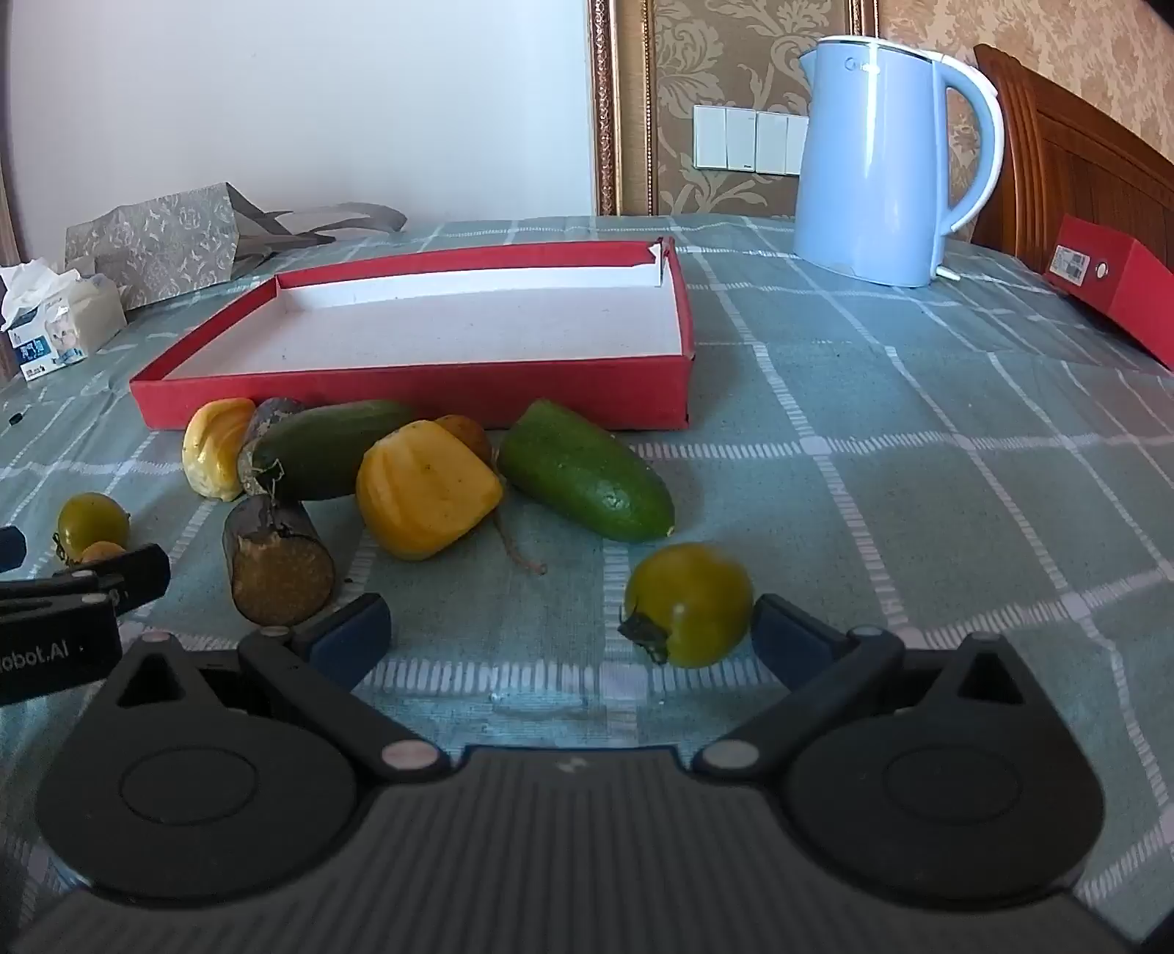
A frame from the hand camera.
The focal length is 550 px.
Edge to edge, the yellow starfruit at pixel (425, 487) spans 4 centimeters.
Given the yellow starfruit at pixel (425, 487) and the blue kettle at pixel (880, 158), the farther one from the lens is the blue kettle.
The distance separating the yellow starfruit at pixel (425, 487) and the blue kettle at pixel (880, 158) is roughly 47 centimeters.
